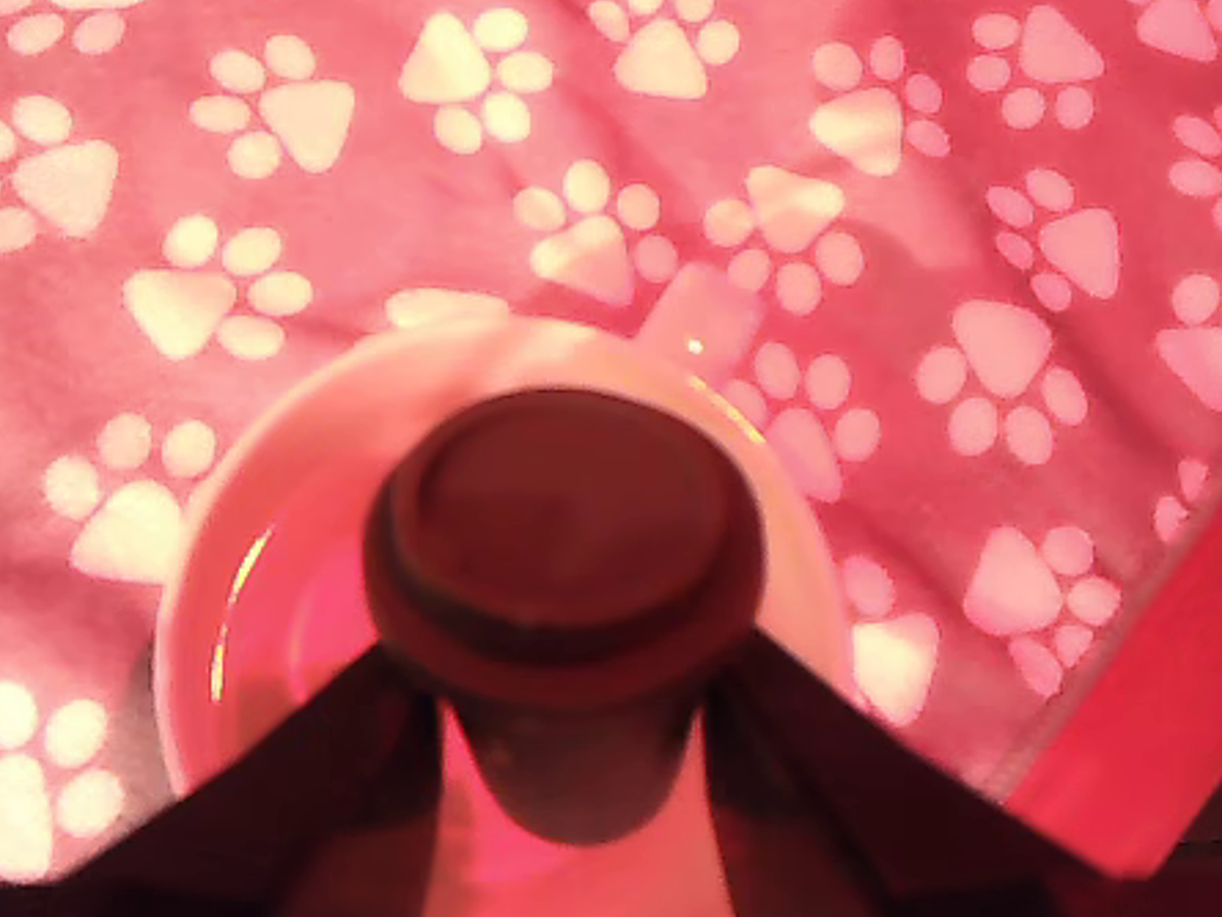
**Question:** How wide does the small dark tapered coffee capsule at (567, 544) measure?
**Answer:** Around 1.2 in across.

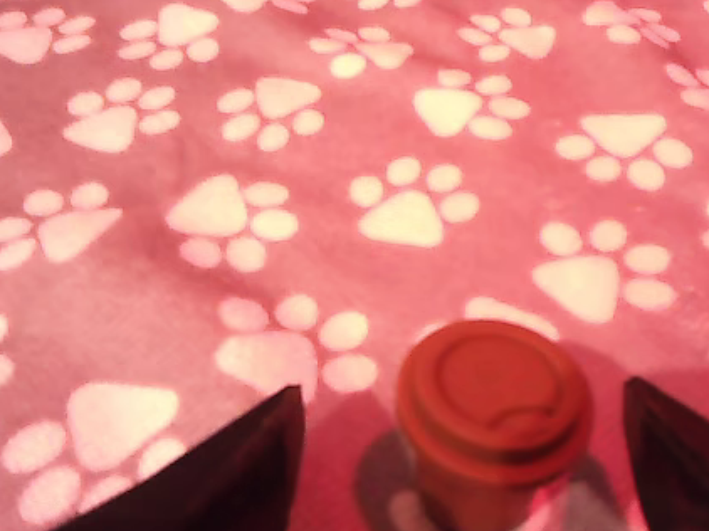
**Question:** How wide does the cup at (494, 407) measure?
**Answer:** Around 1.1 in across.

